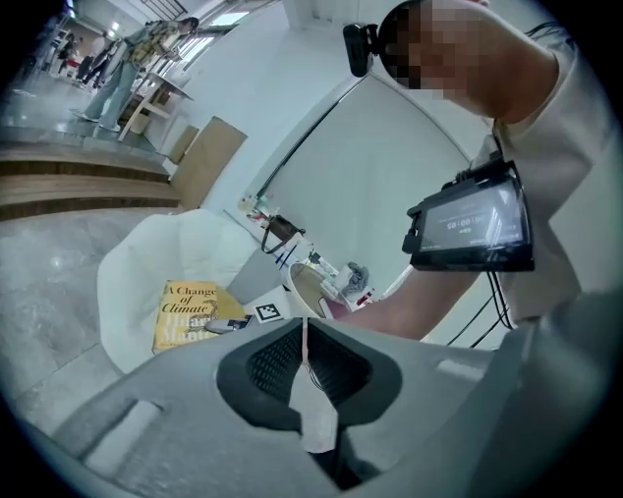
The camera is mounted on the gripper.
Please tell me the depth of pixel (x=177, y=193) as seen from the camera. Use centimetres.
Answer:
132.6
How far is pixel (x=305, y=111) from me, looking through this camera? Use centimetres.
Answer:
111.8
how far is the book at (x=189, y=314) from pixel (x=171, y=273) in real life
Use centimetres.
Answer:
37.2
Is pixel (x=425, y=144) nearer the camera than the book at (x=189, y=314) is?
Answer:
no
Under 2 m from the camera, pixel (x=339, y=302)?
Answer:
yes
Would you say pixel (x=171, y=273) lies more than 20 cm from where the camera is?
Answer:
yes
